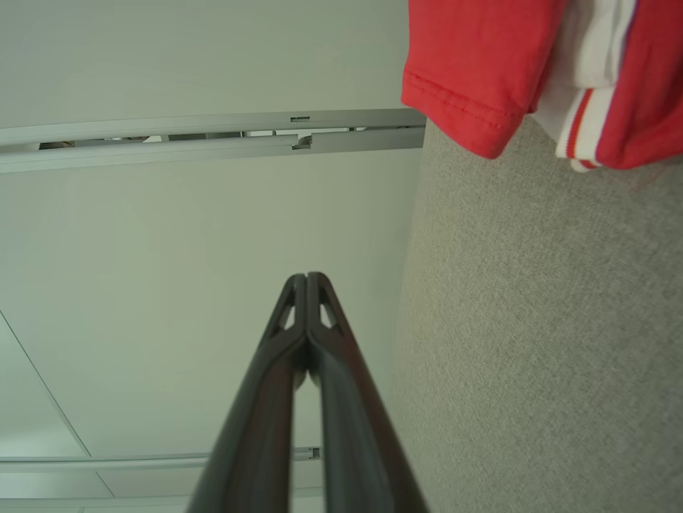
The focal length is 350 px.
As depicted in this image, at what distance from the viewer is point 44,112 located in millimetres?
411

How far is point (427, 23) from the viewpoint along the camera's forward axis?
15.2cm

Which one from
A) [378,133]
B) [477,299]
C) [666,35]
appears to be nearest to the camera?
[666,35]

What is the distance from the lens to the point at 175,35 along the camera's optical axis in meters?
0.400

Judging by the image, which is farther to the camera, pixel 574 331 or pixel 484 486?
pixel 484 486

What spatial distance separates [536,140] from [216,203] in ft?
1.440

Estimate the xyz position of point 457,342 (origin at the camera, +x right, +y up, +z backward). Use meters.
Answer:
(0.078, -0.058, -0.247)

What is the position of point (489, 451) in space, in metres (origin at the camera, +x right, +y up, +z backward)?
(0.087, -0.114, -0.216)

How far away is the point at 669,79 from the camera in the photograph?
0.107 metres

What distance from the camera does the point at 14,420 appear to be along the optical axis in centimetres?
65.6

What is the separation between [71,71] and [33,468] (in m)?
0.942

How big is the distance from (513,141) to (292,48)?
1.161 ft

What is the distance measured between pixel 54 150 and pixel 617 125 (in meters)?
0.577

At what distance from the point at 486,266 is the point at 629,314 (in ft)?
0.271

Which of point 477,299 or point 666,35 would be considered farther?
point 477,299

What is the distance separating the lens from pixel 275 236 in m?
0.554

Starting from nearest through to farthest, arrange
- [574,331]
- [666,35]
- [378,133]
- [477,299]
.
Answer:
[666,35] → [574,331] → [477,299] → [378,133]

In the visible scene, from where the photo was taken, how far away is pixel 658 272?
0.394 feet

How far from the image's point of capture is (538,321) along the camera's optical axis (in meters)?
0.171

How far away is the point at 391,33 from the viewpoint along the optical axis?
44.3 centimetres

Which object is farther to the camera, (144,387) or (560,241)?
(144,387)

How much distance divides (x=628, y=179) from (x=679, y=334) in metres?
0.052

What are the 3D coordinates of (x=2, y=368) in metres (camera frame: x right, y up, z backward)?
(-0.656, -0.220, -0.584)
